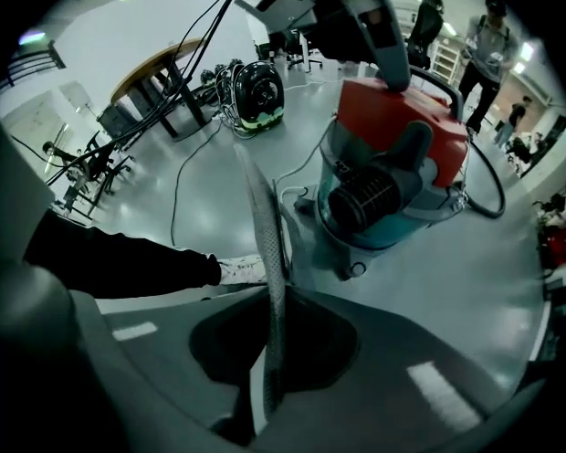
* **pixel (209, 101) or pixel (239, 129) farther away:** pixel (209, 101)
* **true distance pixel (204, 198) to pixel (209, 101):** 1.687m
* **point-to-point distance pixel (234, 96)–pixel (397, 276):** 1.132m
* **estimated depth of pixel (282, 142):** 0.685m
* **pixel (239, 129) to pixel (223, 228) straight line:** 0.691m
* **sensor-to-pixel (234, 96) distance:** 0.549m
